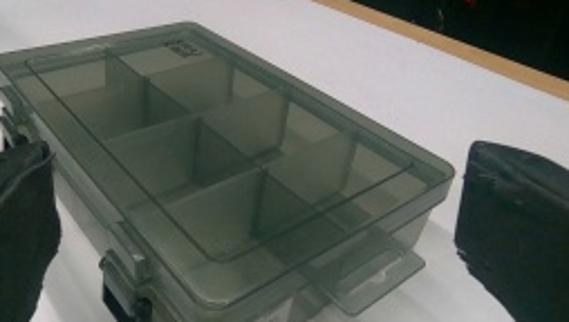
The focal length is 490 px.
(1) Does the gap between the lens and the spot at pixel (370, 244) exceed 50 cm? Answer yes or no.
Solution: No.
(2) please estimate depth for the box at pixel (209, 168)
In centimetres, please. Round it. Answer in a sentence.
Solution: The camera is 24 cm from the box at pixel (209, 168).
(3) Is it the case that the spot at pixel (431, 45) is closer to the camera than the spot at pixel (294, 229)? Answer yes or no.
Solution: No.
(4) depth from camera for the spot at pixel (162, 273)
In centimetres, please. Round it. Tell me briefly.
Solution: Around 15 cm.
